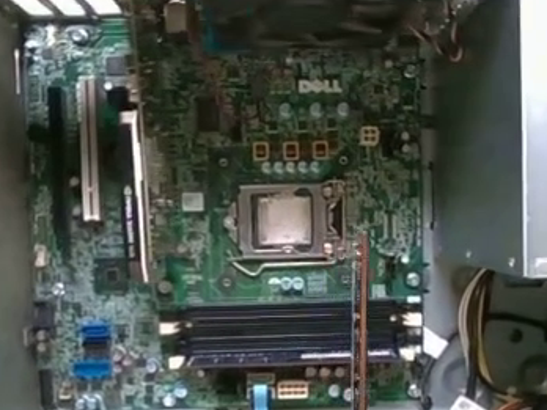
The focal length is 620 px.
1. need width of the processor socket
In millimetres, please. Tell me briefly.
Roughly 46 millimetres.
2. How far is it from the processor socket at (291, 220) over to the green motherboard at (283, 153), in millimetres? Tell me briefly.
Around 42 millimetres.
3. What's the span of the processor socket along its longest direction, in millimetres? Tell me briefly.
close to 66 millimetres
